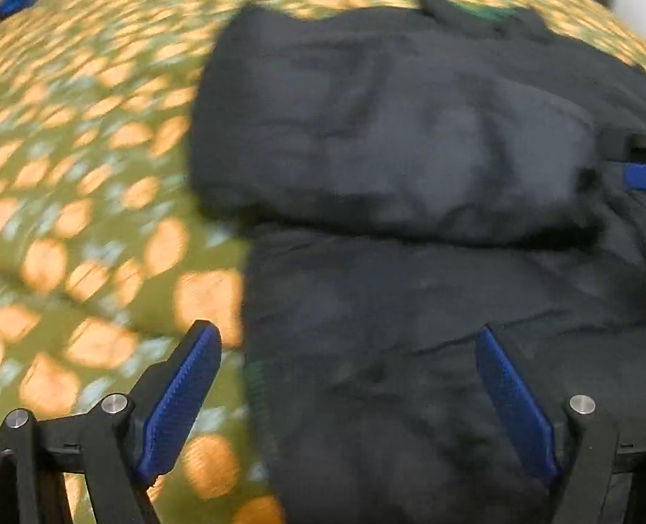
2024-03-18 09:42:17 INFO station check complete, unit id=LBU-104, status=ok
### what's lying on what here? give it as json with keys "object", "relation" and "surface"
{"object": "dark garment", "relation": "on", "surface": "green patterned fabric"}

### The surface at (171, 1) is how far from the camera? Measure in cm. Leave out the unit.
52.1

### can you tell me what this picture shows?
a gripper with two blue-padded fingers is held over a dark, partly folded piece of clothing or cloth spread on green fabric with an orange leaf-like pattern.

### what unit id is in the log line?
the unit id in the log is LBU-104.

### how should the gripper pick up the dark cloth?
pinch a folded edge gently and lift slowly so it doesn't slip or bunch up.

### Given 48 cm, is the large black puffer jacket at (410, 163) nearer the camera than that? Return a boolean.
True

